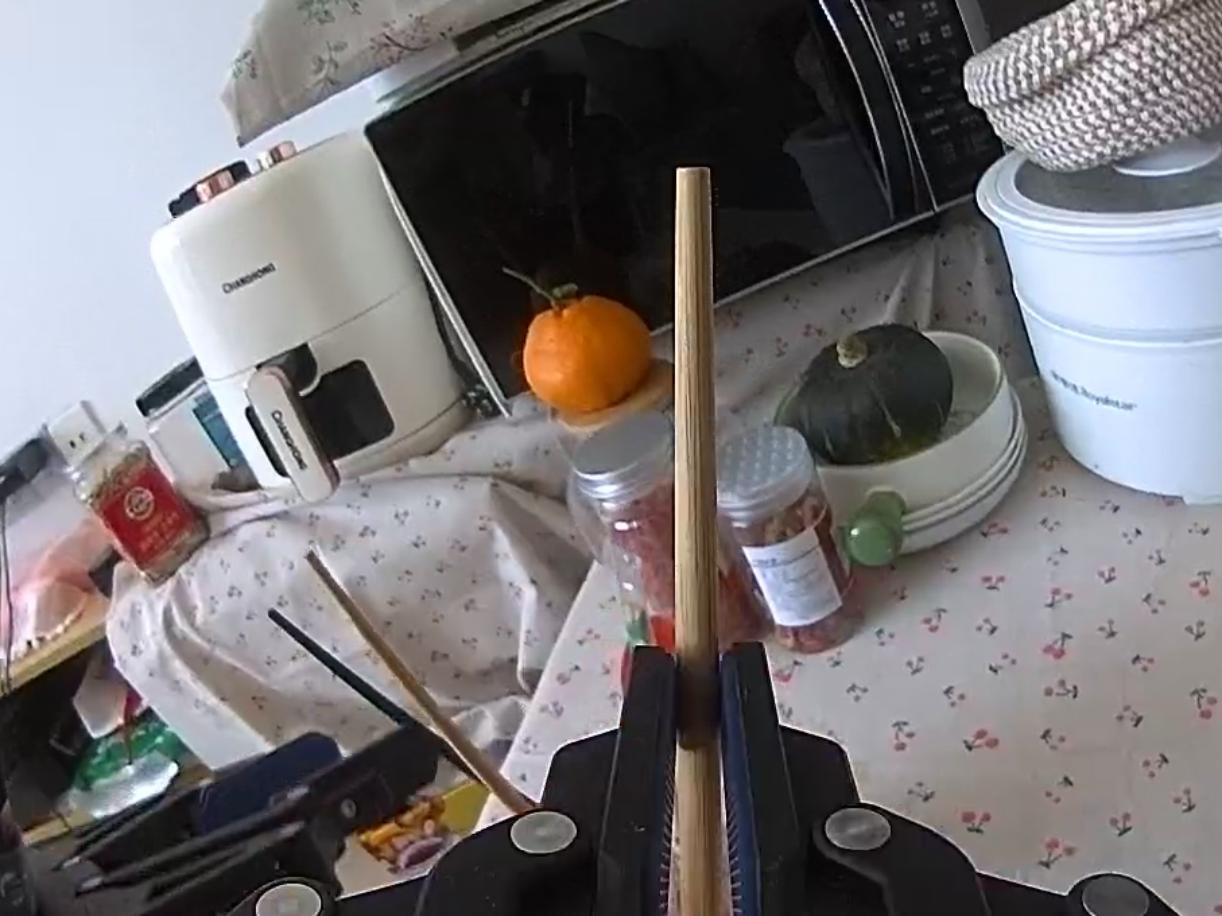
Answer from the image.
Question: Should a rope on the microwave seen at (798, 61) be pulled rightwards to centre it in the frame? Answer in JSON.
Answer: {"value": "no"}

Question: Is the microwave seen at (798, 61) closer to the image's left edge than to its right edge? Answer in JSON.
Answer: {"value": "no"}

